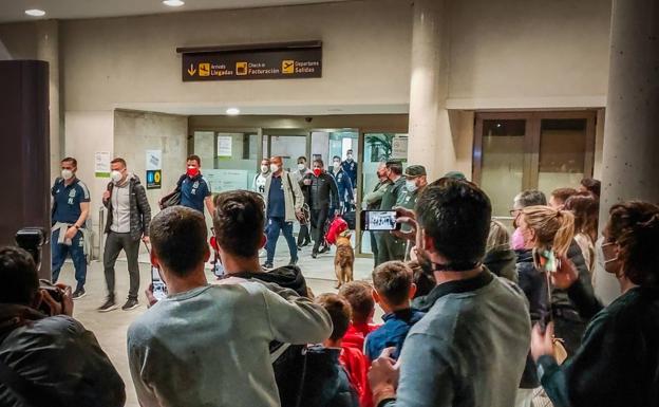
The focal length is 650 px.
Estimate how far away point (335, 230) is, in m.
7.258
